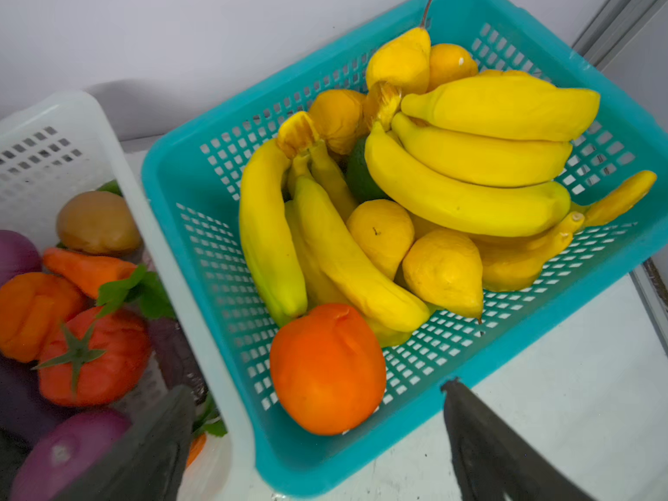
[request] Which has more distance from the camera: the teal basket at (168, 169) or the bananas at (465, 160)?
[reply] The teal basket.
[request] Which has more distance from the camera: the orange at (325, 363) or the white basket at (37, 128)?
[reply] The white basket.
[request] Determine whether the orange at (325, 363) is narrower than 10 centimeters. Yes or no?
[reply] Yes.
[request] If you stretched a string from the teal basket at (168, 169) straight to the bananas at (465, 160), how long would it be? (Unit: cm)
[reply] 22.7 centimeters.
